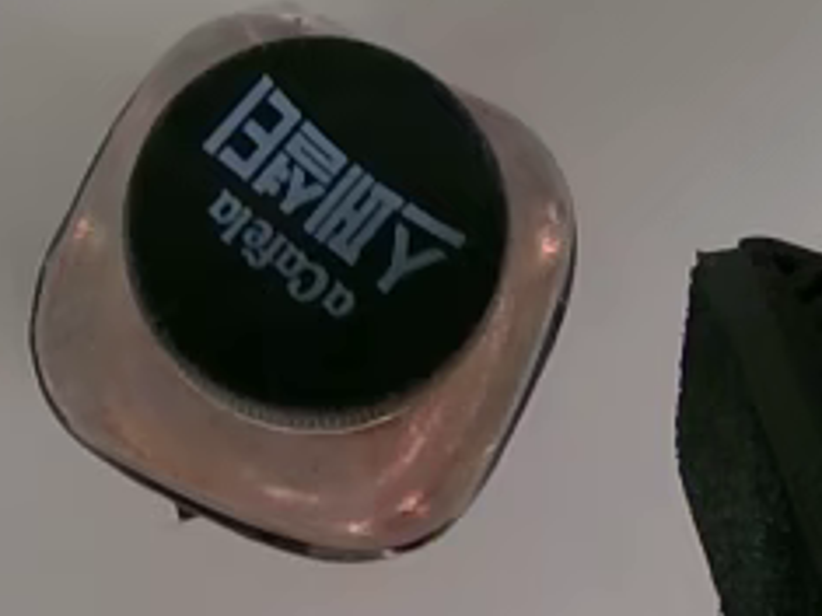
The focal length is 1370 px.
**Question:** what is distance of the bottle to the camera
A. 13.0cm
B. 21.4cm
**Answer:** A

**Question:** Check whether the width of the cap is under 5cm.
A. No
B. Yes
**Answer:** B

